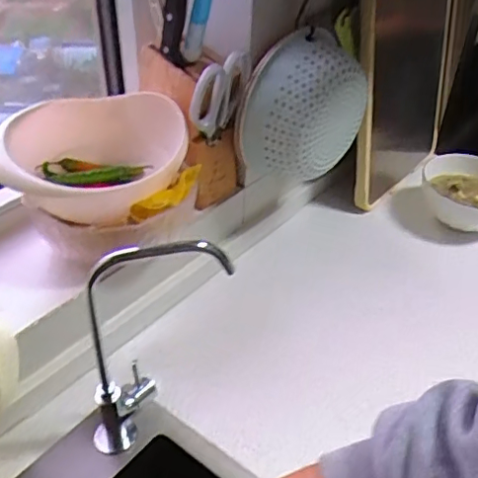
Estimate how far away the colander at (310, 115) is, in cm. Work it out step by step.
Opposite edges: (305, 26), (305, 181)
Actual size ≈ 20.9 cm
Size in pixels = 181 - 26 = 155 px
Focal length ≈ 560 px
Depth = focal length · actual size / size in pixels = 560 · 20.9 / 155 = 75.5 cm
